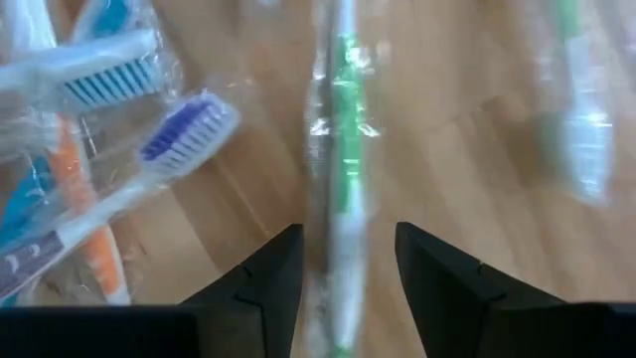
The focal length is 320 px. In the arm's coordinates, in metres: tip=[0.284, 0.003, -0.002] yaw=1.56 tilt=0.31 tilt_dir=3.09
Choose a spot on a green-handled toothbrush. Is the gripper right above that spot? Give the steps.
Green-handled toothbrush: at (348, 230)
Where the gripper would land: (354, 229)
Gap right in the image ≈ -0.002 m
Gap up in the image ≈ 0.000 m
Image right, in the arm's axes = (cos(yaw), sin(yaw)) = (cos(1.56), sin(1.56)) = (0.011, 1.000)
Image up, in the arm's axes = (-sin(yaw), cos(yaw)) = (-1.000, 0.011)
Move = gap right × image right + gap up × image up = -0.002 × (0.011, 1.000) + 0.000 × (-1.000, 0.011) = (0.000, -0.002) m
New position = tip + move = (0.284, 0.003) + (0.000, -0.002) = (0.284, 0.001) m
Distance to move = √(0.000² + (-0.002)²) = 0.002 m
Lined up (within 0.02 m)? 0.002 < 0.02, so yes
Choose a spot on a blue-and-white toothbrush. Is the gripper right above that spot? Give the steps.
Blue-and-white toothbrush: at (195, 130)
Where the gripper would land: (354, 229)
Gap right in the image ≈ -0.046 m
Gap up in the image ≈ 0.033 m
Image right, in the arm's axes = (cos(yaw), sin(yaw)) = (cos(1.56), sin(1.56)) = (0.011, 1.000)
Image up, in the arm's axes = (-sin(yaw), cos(yaw)) = (-1.000, 0.011)
Move = gap right × image right + gap up × image up = -0.046 × (0.011, 1.000) + 0.033 × (-1.000, 0.011) = (-0.034, -0.046) m
New position = tip + move = (0.284, 0.003) + (-0.034, -0.046) = (0.250, -0.043) m
Distance to move = √((-0.034)² + (-0.046)²) = 0.057 m
Lined up (within 0.02 m)? 0.057 ≥ 0.02, so no
